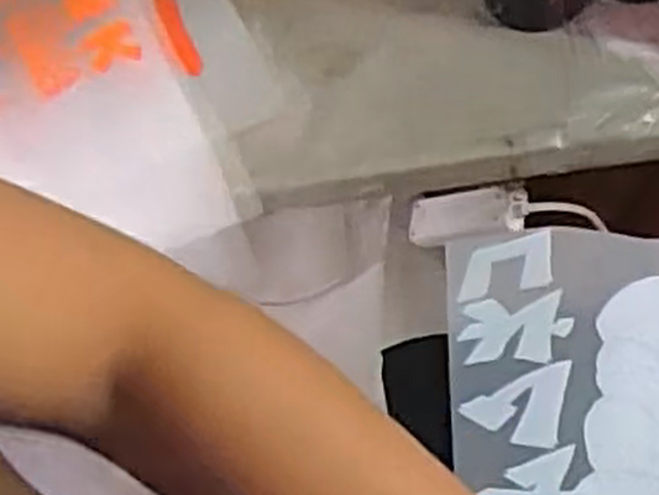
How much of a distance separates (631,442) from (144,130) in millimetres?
393

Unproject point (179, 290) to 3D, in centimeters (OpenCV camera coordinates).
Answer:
(-5.5, 1.6, 37.7)

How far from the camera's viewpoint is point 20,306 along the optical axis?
340mm

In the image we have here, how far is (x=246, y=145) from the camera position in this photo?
0.74m

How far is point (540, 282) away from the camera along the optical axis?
535mm

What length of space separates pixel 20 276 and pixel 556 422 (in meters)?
0.28

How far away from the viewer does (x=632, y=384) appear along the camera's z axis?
49.7 centimetres

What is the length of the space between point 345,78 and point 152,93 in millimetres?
155

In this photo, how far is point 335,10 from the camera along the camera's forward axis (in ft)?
2.65

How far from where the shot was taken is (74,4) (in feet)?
2.33

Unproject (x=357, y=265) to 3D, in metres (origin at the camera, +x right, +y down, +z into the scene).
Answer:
(0.031, 0.019, 1.016)

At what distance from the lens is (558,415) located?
50.0 cm

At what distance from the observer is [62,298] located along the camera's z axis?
1.147ft

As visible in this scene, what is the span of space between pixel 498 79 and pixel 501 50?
0.03 meters

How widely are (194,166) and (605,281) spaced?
0.31 m

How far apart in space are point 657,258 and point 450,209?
1.183ft

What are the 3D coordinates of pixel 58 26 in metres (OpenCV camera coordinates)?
(-0.181, -0.149, 0.709)

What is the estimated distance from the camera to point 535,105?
726mm
